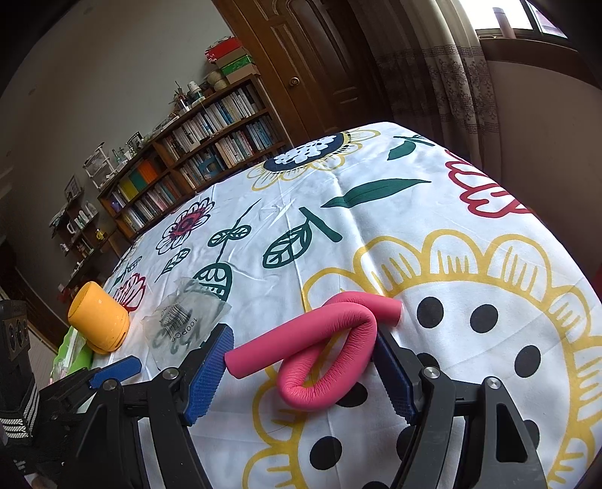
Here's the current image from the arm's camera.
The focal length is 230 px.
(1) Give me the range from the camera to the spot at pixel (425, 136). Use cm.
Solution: Seen from the camera, the spot at pixel (425, 136) lies at a depth of 112.4 centimetres.
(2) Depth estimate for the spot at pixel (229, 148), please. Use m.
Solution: From the lens, the spot at pixel (229, 148) is about 1.371 metres away.
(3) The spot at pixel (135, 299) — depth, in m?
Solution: In this image, the depth of the spot at pixel (135, 299) is roughly 0.284 metres.
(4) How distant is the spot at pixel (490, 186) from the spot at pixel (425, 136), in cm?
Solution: A straight line from the spot at pixel (425, 136) to the spot at pixel (490, 186) would be 133.8 centimetres long.
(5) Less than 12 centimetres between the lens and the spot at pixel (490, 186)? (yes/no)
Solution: No
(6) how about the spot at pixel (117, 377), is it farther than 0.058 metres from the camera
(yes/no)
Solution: Yes
